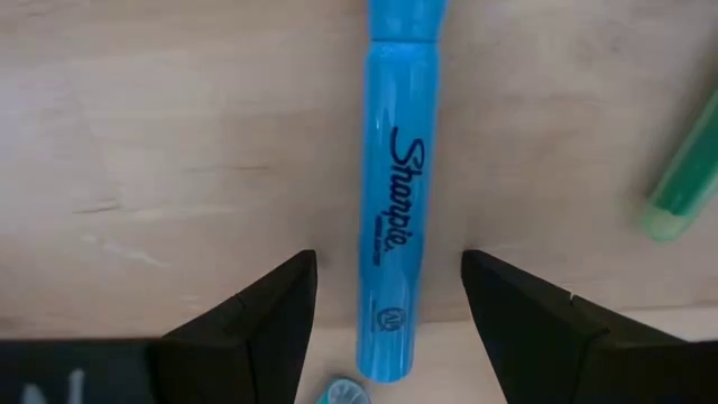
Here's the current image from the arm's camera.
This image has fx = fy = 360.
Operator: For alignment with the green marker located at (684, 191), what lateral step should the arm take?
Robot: The side offset from the fingertips to the green marker located at (684, 191) works out to 7 cm to the right.
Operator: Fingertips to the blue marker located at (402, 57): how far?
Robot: Distance from the claw tips to the blue marker located at (402, 57) is estimated at 6 cm.
